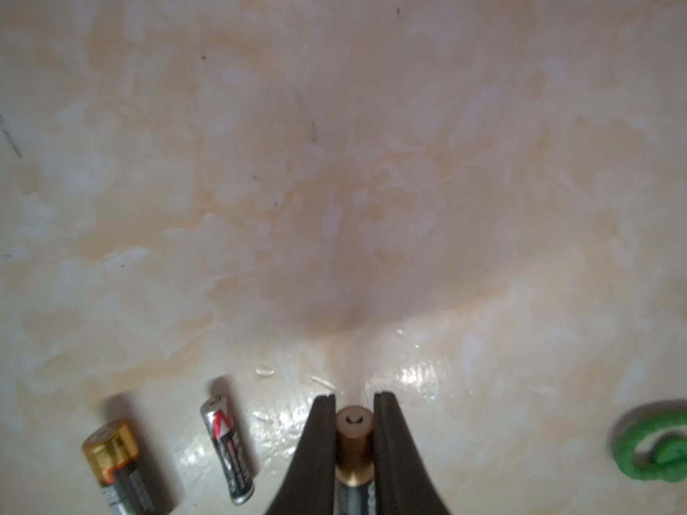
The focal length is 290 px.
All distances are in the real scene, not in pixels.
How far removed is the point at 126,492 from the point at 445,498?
0.14 metres

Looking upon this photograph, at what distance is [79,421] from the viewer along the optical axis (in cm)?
12.2

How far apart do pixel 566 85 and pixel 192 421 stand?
7.91 inches

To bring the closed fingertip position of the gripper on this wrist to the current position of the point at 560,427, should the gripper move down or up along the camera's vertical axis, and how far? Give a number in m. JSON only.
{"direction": "down", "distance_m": 0.027}

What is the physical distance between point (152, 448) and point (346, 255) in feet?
0.37

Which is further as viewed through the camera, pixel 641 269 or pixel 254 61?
pixel 641 269

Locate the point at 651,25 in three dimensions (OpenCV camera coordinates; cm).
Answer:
(12.3, -8.6, 11.0)

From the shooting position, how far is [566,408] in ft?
0.45

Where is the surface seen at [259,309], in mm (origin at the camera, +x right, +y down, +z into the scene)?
(-34, 20, 119)

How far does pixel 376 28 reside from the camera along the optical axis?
0.10 meters

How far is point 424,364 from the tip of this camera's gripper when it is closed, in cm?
4.6

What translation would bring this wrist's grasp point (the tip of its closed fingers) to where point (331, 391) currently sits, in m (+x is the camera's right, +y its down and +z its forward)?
(-0.009, 0.005, 0.031)

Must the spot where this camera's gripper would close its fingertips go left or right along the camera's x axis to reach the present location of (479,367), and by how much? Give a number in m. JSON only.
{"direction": "right", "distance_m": 0.058}

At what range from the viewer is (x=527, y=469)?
140 mm

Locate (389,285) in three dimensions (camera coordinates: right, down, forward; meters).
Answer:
(0.020, 0.011, 0.121)

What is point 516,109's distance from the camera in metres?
0.11

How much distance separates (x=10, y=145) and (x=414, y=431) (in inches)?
7.43

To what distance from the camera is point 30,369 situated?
11.8 cm

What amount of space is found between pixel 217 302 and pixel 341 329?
0.168 ft

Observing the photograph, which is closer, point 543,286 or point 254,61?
point 254,61

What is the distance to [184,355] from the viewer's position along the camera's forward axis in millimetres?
121

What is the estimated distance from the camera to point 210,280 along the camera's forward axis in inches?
4.57

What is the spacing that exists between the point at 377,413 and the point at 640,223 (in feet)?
0.46

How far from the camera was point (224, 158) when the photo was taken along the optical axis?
4.29 inches
